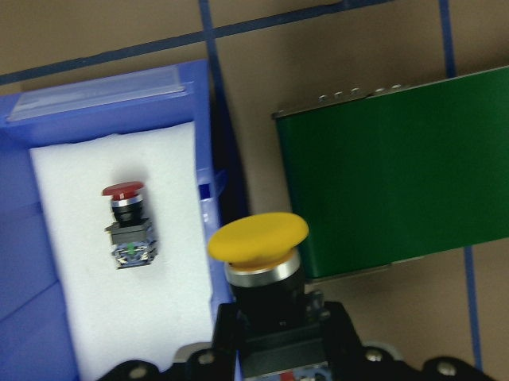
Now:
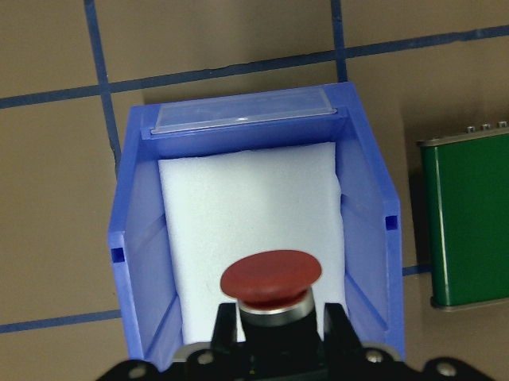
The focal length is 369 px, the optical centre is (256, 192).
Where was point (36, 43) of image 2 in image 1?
out of view
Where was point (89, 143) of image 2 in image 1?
out of view
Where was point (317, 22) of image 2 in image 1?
[183, 5]
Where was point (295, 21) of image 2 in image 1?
[161, 5]
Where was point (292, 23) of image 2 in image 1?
[158, 7]
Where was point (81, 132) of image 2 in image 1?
out of view
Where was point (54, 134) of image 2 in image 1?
out of view
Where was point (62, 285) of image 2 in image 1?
out of view
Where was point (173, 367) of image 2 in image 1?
on the gripper
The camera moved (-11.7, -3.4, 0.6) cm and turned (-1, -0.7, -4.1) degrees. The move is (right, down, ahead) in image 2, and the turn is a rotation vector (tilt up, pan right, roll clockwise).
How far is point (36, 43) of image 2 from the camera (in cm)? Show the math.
Match in image 1: out of view, so can't triangulate
Depth ≈ 36.2 cm
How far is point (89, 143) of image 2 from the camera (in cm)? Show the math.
Match in image 1: out of view, so can't triangulate
Depth ≈ 37.8 cm
